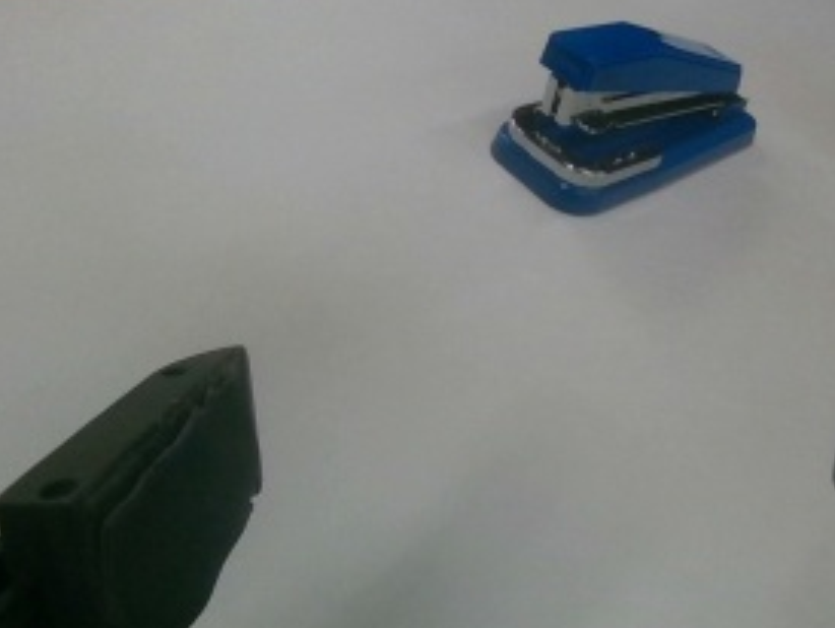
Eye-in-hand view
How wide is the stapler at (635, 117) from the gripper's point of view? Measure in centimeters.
6.8 cm.

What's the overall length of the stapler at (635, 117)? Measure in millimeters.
107 mm.

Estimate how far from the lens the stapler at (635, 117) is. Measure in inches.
10.5 in.

